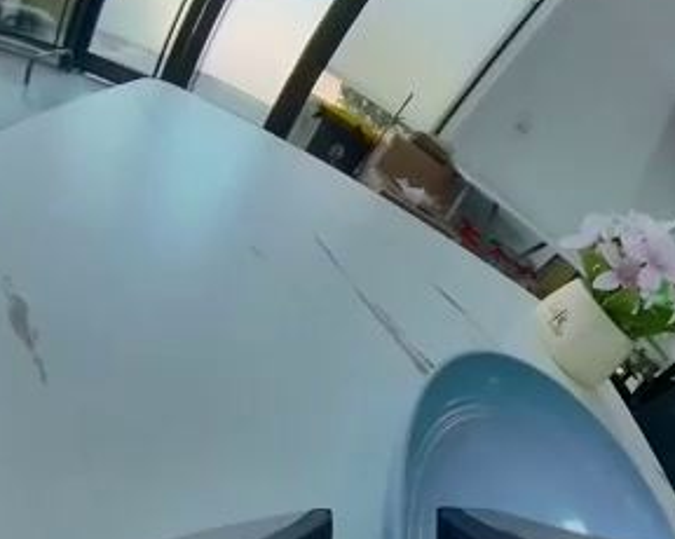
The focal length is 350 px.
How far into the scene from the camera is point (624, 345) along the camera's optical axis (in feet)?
1.008

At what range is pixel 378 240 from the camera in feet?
1.028

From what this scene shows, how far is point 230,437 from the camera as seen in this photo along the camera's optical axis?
0.359ft

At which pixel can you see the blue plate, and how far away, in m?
(540, 441), 0.139 m

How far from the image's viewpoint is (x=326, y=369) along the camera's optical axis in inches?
6.18

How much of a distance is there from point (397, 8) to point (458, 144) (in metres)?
0.957

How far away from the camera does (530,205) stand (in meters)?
2.407

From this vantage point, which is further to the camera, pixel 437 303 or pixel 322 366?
pixel 437 303

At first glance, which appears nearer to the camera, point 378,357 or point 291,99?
point 378,357

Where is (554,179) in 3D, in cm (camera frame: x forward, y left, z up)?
(229.0, -153.5, 70.9)

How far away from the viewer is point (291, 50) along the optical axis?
7.125 feet

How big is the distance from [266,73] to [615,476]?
260.6cm

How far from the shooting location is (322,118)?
2085 mm

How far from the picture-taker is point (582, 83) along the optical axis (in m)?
1.928

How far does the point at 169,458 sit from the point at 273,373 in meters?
0.054

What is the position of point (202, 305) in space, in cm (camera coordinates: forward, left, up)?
(15.1, 5.9, -1.5)

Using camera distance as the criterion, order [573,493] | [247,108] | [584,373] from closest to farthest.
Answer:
[573,493] → [584,373] → [247,108]

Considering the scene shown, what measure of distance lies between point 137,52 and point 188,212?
2.693 m
